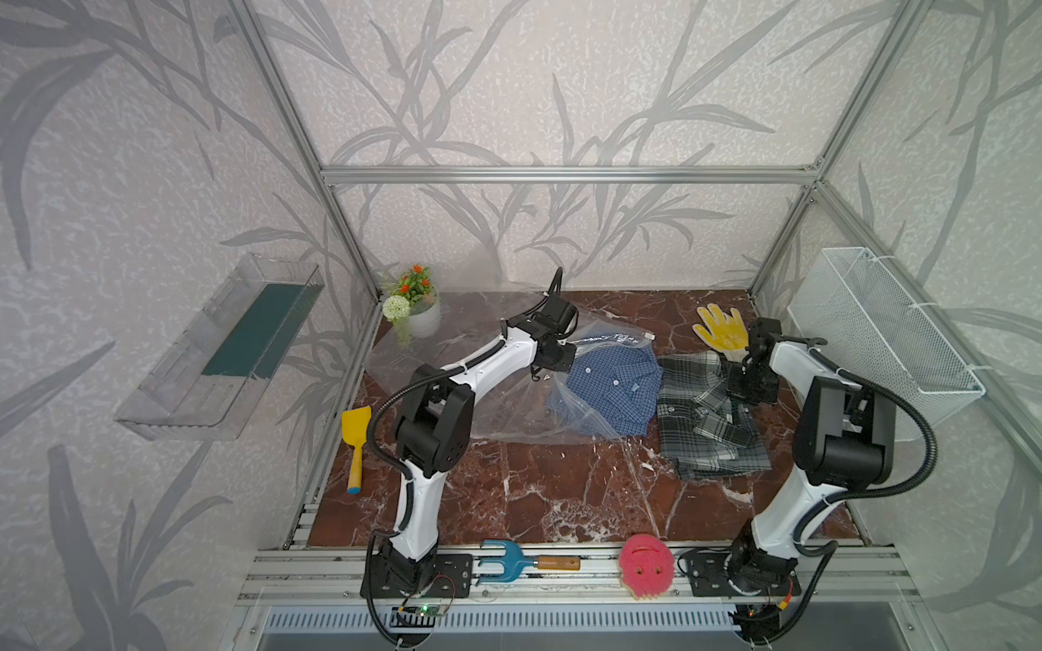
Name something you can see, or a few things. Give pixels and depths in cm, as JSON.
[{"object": "blue garden fork wooden handle", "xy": [516, 563], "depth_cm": 74.5}, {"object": "pink round scrub brush", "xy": [647, 563], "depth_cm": 73.3}, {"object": "small green circuit board", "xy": [415, 608], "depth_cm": 72.0}]
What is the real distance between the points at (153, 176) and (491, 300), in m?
0.757
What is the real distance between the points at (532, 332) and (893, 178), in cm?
76.7
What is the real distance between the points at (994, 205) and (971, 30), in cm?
29.1
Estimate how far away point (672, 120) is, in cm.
88.7
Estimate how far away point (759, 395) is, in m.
0.852
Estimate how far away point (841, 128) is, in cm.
86.9
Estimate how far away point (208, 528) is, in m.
0.670
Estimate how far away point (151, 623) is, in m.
0.577
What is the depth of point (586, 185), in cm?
100.6
